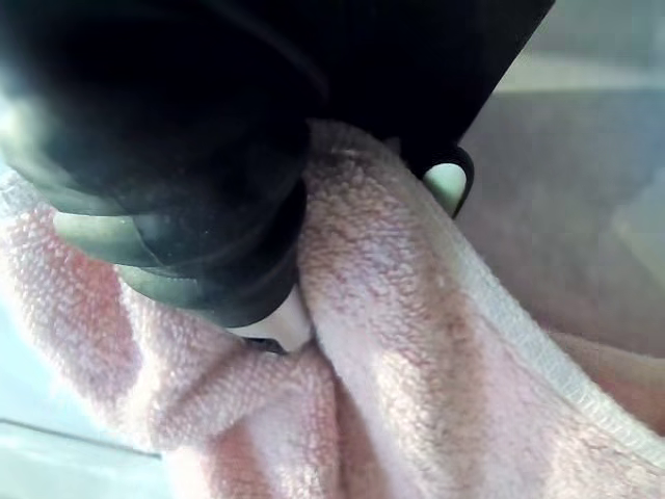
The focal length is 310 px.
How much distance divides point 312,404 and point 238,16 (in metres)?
0.087

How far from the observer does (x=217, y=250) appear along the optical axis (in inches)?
2.24

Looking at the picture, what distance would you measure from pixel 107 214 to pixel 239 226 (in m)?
0.020

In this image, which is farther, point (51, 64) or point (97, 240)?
point (97, 240)

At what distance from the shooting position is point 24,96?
34 mm

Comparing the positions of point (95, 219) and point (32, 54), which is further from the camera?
point (95, 219)

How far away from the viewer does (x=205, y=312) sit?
0.207 ft

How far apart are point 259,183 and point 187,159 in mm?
13

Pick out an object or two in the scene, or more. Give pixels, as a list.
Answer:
- cloth (416, 344)

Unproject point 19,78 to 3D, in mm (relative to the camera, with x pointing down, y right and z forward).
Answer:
(-20, -33, 33)

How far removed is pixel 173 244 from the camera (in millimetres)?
53

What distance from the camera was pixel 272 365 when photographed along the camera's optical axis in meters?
0.084

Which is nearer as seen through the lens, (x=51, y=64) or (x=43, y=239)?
(x=51, y=64)

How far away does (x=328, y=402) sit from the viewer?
88 mm

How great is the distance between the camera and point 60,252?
0.243ft

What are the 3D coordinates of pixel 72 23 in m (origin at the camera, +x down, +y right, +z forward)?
(-0.025, -0.026, 0.032)

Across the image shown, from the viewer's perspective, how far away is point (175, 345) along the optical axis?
0.079 meters
